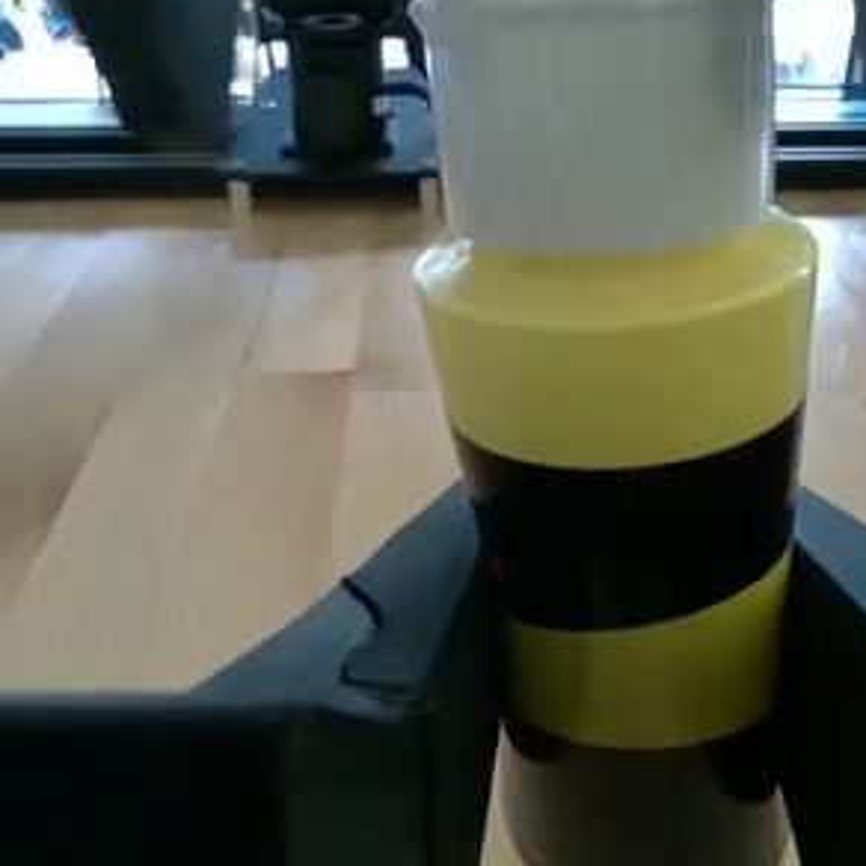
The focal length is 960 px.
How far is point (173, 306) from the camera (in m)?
0.449
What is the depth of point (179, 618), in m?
0.287
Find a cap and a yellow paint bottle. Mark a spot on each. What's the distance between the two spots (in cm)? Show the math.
Cap: at (597, 22), depth ≈ 6.1 cm
Yellow paint bottle: at (618, 283), depth ≈ 6.7 cm
Difference across the image ≈ 1.6 cm
Depth difference = 6.7 − 6.1 = 0.6 cm
Total distance = √(difference across the image² + depth difference²) = √(1.6² + 0.6²) = 1.7 cm
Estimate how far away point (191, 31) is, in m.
0.064
